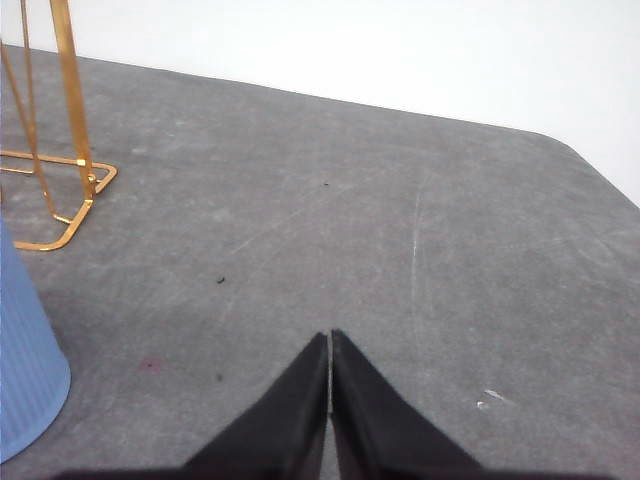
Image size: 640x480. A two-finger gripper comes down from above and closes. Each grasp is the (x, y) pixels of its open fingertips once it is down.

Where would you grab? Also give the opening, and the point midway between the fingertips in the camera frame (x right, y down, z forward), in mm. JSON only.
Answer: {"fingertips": [[0, 177], [76, 172]], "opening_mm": 53, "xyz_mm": [-234, -52, 369]}

